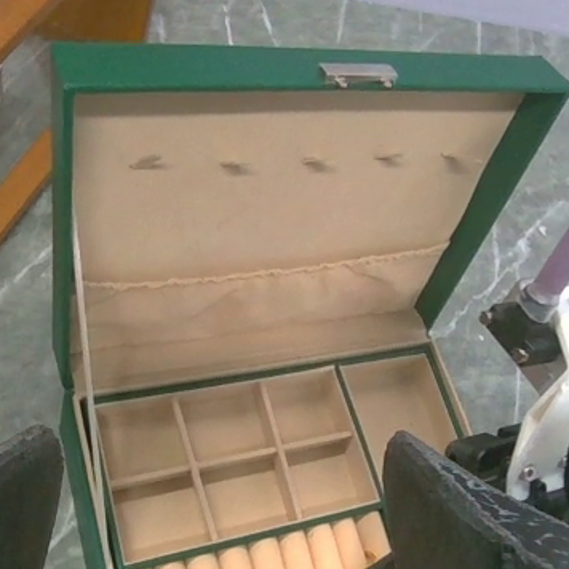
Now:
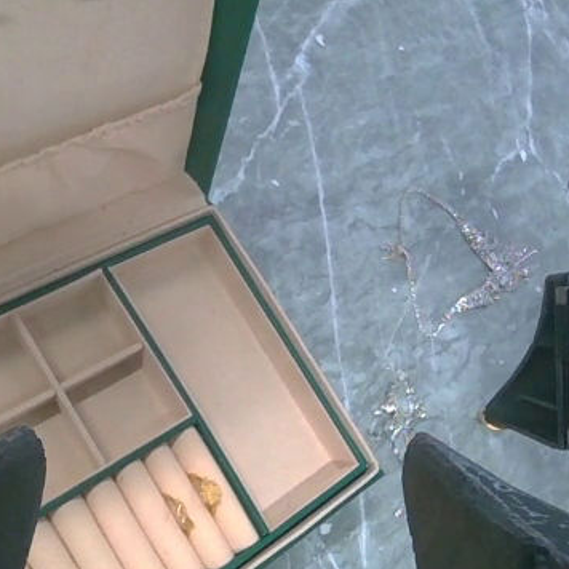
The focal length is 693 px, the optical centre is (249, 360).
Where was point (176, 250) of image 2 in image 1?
[394, 366]
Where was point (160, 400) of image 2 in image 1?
[352, 482]
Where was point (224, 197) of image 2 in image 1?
[436, 338]
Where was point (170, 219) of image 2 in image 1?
[395, 341]
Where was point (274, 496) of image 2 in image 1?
out of view
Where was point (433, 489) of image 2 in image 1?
on the gripper
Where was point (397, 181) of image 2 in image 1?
out of view
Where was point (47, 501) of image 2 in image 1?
[248, 534]
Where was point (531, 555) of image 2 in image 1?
on the gripper
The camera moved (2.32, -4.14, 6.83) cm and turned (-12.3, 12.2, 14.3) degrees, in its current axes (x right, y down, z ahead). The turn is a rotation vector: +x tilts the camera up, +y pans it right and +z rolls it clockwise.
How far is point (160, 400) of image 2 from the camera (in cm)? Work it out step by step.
Same point in image 1: (352, 482)
Lens distortion: small
Without the rotation = (352, 482) rotated by (12.3, -12.2, -14.3) degrees = (212, 322)
Shift in y = 322 - 400 = -78 px
Pixels from centre = 322 - 360 = -38 px
Depth = (focal length * move down - pixels from centre * move ahead) / shift = (693 * (-4.14) - (-38) * 6.83) / (-78) = (-2869.02 - (-259.54)) / (-78) = -2609.48 / (-78) = 33.5 cm
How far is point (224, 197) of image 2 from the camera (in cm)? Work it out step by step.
Same point in image 1: (436, 338)
Lens distortion: small
Without the rotation = (436, 338) rotated by (12.3, -12.2, -14.3) degrees = (259, 162)
Shift in x = 259 - 224 = 35 px
Pixels from centre = 259 - 249 = 10 px
Depth = (focal length * move right - pixels from centre * move ahead) / shift = (693 * 2.32 - 10 * 6.83) / 35 = (1607.76 - 68.3) / 35 = 1539.46 / 35 = 44.0 cm
